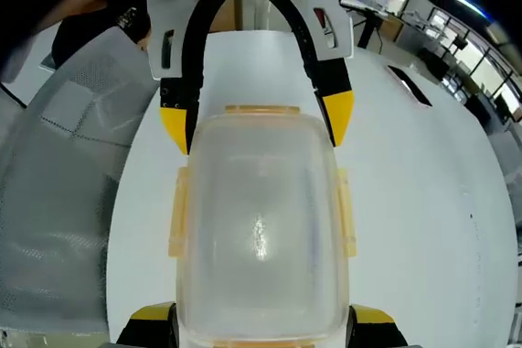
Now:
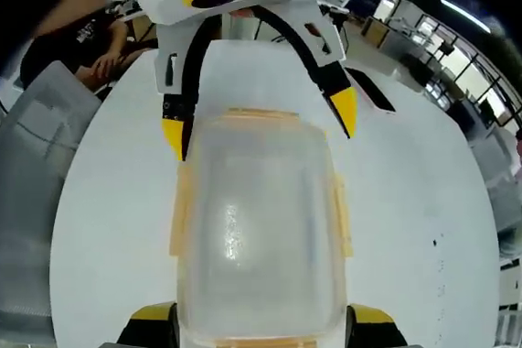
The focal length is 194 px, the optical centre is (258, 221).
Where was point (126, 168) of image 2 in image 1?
hidden
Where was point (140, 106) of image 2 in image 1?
[220, 79]
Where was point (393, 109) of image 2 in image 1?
[429, 103]
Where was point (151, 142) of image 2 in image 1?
hidden
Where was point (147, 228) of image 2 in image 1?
hidden
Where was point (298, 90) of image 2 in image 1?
[361, 83]
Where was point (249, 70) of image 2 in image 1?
hidden
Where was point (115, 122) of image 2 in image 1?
hidden
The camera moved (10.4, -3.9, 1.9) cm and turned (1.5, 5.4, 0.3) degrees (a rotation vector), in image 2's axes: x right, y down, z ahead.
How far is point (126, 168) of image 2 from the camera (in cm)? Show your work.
Same point in image 1: hidden, so can't triangulate
Depth by eye ≈ 19.6 cm
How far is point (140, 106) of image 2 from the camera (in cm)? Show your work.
Same point in image 1: (220, 79)
Lens distortion: too large to triangulate
Depth by eye ≈ 22.7 cm
